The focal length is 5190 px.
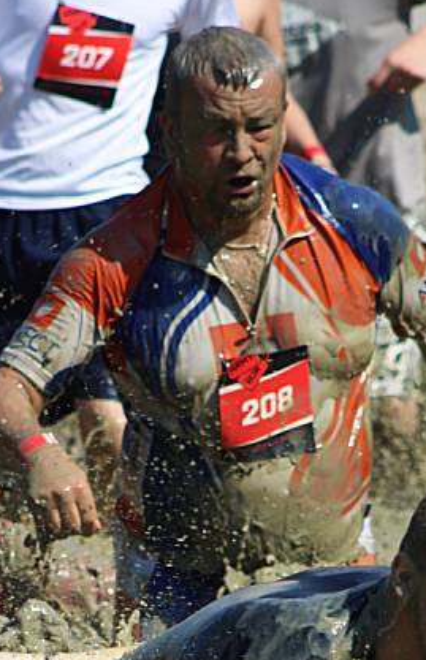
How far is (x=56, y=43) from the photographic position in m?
14.4

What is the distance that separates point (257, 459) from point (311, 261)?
0.50 metres

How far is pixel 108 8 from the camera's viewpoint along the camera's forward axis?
47.3 ft

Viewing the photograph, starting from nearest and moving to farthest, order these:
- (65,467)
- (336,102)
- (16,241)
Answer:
1. (65,467)
2. (16,241)
3. (336,102)

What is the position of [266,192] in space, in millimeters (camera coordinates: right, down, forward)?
(123, -314, 11815)

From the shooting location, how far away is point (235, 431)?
11975mm

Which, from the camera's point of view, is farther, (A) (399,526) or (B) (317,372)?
(A) (399,526)

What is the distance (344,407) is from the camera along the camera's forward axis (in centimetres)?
1222

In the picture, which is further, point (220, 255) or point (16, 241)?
point (16, 241)

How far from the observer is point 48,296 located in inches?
465

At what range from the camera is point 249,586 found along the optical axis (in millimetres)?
11465

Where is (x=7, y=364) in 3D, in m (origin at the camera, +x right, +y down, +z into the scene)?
(-0.47, 0.08, 11.80)

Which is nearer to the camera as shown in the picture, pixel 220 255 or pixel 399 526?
pixel 220 255

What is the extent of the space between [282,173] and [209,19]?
2679 millimetres

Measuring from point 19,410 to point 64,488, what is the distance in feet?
1.77

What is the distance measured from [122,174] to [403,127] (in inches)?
120

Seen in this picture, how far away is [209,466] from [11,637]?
1.05 metres

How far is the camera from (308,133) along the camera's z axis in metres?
16.4

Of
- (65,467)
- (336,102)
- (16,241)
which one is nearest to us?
(65,467)

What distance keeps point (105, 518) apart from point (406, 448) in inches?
114

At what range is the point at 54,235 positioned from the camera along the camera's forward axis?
14454mm

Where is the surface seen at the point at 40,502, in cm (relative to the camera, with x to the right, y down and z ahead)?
(-37, 37, 1123)

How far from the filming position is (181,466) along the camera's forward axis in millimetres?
12211
